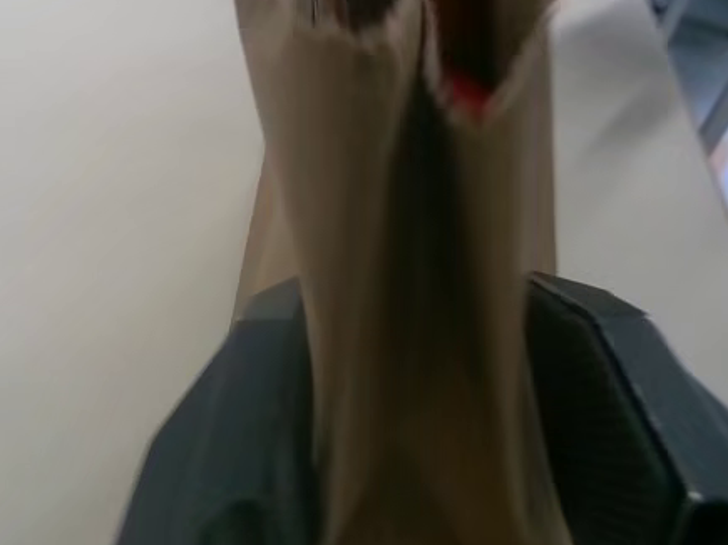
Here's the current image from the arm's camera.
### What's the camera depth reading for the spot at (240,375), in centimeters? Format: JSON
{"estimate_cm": 6.3}

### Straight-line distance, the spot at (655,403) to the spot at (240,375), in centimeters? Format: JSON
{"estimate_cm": 3.9}

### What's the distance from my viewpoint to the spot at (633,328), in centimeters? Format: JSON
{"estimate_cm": 7.0}

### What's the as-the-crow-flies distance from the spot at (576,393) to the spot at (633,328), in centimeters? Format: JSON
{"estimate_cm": 0.9}

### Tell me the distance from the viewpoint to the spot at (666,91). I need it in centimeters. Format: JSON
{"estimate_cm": 37.0}

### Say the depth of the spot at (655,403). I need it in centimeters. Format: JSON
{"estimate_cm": 6.2}

